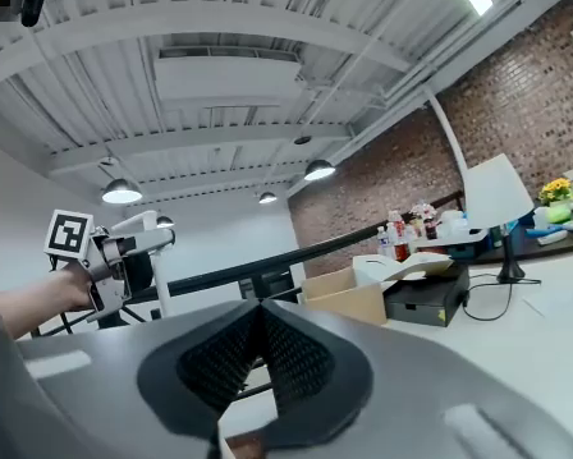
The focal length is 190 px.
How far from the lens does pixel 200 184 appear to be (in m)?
4.387

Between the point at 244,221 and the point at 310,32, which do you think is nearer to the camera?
the point at 310,32

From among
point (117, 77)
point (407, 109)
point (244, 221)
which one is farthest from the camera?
point (244, 221)

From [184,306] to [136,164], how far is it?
4.191m

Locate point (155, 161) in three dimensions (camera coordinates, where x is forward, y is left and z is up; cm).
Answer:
(311.1, 255.8, 128.6)

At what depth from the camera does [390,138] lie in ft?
10.085

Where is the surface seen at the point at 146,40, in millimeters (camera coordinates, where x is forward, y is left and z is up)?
(961, 1228, 1681)

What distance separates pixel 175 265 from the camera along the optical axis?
5133 millimetres

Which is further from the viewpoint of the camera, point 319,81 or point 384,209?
point 384,209

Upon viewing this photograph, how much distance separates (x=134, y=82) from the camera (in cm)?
134.4

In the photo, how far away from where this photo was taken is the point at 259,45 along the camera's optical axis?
1.473 meters

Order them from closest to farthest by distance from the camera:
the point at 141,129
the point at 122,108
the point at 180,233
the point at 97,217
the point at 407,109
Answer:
the point at 122,108, the point at 141,129, the point at 407,109, the point at 97,217, the point at 180,233

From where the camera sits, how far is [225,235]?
18.960 feet

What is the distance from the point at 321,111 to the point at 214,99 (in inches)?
83.59

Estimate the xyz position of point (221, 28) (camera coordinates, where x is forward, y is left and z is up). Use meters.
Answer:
(0.965, 0.460, 1.539)

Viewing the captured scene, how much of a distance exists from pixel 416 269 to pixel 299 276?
6.747 metres

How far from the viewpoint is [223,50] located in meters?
1.271

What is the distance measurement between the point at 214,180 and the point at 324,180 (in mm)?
2906

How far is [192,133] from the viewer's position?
8.343ft

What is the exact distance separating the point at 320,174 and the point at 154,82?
2738mm

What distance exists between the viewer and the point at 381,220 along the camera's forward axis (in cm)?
377.6

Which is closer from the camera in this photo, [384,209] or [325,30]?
[325,30]

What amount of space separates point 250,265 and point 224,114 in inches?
97.54
